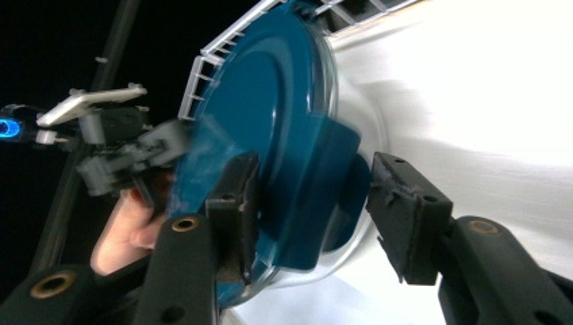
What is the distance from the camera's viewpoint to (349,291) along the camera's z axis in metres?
0.383

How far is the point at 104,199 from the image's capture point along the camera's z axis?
3.388 feet

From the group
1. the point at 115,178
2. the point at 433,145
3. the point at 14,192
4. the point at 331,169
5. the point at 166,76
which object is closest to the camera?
the point at 331,169

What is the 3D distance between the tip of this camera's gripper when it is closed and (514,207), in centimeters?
23.7

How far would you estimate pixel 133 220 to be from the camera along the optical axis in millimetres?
255

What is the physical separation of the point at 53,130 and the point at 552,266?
4.012ft

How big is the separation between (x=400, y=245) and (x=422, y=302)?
0.280m

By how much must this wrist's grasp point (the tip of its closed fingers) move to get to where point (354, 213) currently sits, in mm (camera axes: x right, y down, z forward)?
(18, 14, 4)

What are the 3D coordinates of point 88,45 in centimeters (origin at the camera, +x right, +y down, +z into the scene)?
(-67.8, -40.1, 100.2)

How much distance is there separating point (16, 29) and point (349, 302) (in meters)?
1.201

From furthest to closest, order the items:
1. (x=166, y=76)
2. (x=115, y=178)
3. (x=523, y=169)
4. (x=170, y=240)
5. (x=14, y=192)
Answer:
(x=166, y=76)
(x=14, y=192)
(x=523, y=169)
(x=115, y=178)
(x=170, y=240)

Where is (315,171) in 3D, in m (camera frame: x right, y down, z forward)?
(0.010, 0.003, 0.095)

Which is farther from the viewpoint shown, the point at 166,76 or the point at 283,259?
the point at 166,76

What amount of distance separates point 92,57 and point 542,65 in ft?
3.948

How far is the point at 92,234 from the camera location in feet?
3.334

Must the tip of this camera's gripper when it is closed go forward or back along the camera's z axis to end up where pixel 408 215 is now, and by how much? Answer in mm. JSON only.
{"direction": "back", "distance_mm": 36}

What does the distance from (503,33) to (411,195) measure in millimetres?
337

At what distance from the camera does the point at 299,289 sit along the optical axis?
1.501ft

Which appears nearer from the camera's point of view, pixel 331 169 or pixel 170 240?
pixel 170 240

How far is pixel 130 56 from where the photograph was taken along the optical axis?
1.063m

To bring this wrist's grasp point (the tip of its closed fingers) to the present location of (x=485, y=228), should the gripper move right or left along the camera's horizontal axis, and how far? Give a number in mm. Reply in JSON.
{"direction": "right", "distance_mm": 38}

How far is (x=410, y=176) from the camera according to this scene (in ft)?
0.276

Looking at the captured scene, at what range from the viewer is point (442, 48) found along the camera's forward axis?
14.17 inches

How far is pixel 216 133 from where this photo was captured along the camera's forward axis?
19.2cm

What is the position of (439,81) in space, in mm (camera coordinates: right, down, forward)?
(183, -95, 348)

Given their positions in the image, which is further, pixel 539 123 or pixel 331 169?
pixel 539 123
